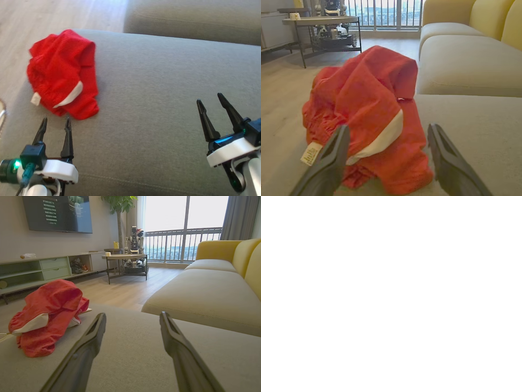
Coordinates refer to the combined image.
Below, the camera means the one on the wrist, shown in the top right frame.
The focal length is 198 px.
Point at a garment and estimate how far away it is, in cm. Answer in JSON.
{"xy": [371, 112], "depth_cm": 24.6}
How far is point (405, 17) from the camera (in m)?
3.30
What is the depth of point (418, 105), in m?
0.45
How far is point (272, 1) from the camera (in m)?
2.46
